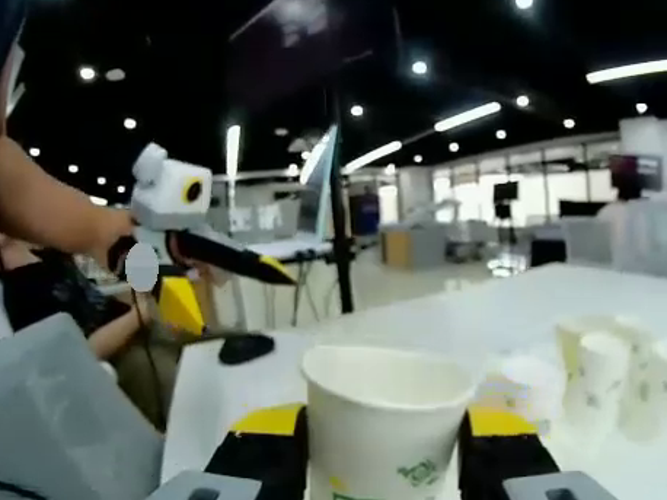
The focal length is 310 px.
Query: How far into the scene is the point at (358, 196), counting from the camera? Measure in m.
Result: About 5.77 meters.
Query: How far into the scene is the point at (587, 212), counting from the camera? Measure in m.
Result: About 3.64 meters.
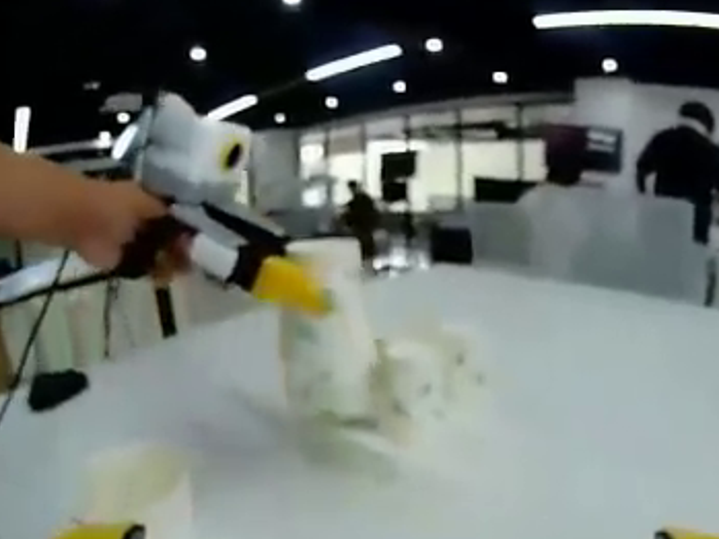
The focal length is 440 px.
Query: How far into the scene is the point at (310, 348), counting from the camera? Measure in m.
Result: About 0.30 meters.
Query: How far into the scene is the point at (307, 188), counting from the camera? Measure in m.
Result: About 5.90 meters.
